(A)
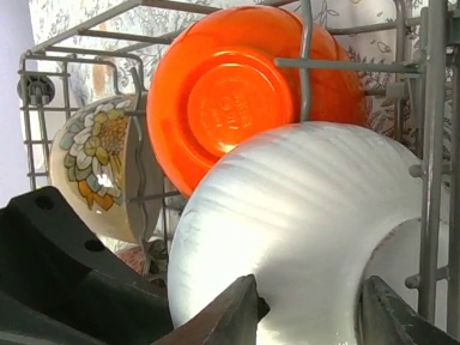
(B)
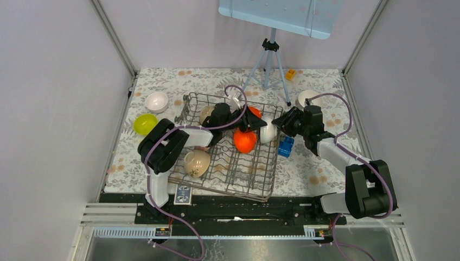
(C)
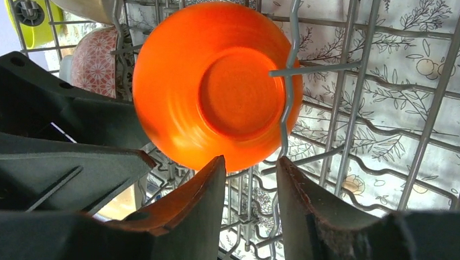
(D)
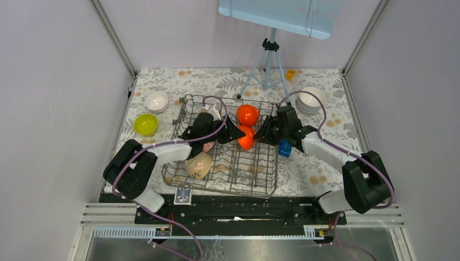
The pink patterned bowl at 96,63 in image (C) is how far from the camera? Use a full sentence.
From the lens, the pink patterned bowl at 96,63 in image (C) is about 260 mm away.
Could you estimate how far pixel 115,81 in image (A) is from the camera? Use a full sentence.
The distance between the lens and pixel 115,81 in image (A) is 518 mm.
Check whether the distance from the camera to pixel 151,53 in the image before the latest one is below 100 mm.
no
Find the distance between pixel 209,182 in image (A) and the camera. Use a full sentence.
The range from the camera to pixel 209,182 in image (A) is 175 mm.
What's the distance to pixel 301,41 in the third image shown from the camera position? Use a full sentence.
The depth of pixel 301,41 in the third image shown is 203 mm.
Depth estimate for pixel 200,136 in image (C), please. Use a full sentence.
Looking through the camera, pixel 200,136 in image (C) is about 154 mm away.
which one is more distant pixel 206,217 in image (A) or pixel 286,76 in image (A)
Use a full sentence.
Given pixel 206,217 in image (A) and pixel 286,76 in image (A), the farther one from the lens is pixel 286,76 in image (A).
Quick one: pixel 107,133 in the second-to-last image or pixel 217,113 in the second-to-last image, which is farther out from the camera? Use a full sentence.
Comparing pixel 217,113 in the second-to-last image with pixel 107,133 in the second-to-last image, the object at greater depth is pixel 107,133 in the second-to-last image.
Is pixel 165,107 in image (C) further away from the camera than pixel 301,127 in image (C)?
no
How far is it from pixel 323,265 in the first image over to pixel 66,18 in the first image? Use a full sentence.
Taking depth into account, pixel 323,265 in the first image and pixel 66,18 in the first image are 614 mm apart.
